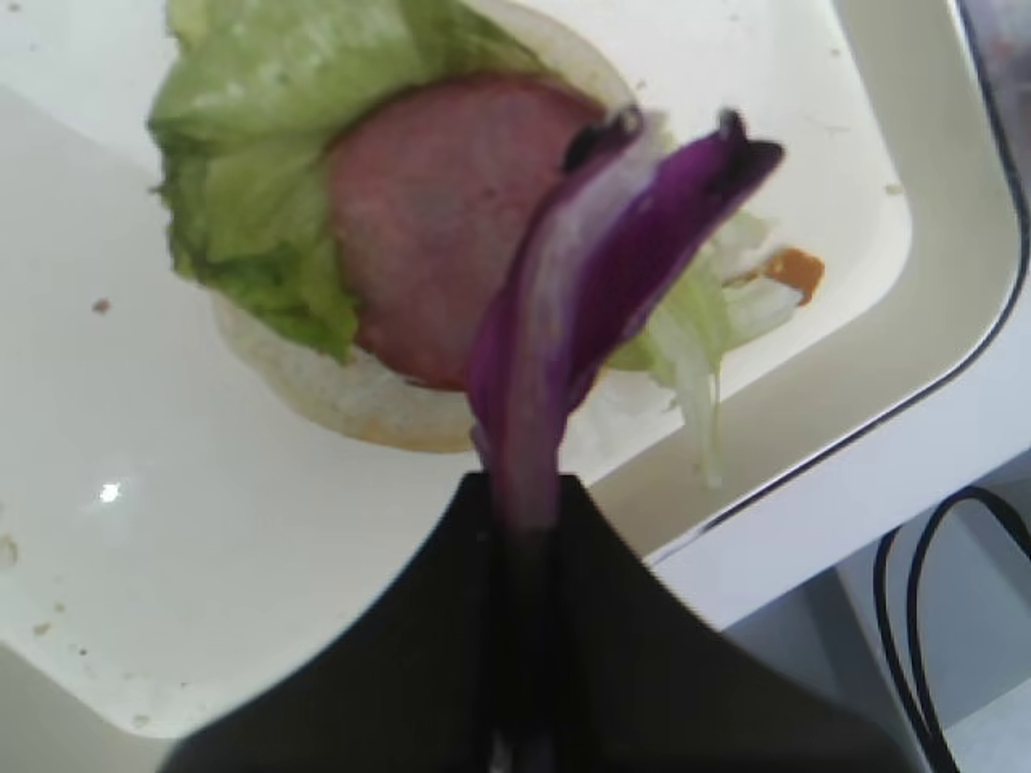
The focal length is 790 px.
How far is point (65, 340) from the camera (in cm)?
16.5
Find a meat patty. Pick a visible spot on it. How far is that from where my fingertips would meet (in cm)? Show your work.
Where the fingertips would meet: at (523, 531), depth: about 12.1 cm
Meat patty: at (445, 173), depth: about 13.7 cm
Forward = object depth - fingertip depth = 13.7 - 12.1 = 1.6 cm
Right of the fingertips: about -1.3 cm
Down from the fingertips: about -5.9 cm
Straight-line distance = sqrt(forward^2 + right^2 + down^2) = sqrt(1.6^2 + (-1.3)^2 + (-5.9)^2) = 6.2 cm
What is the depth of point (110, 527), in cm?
18.4
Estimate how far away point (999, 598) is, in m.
0.403
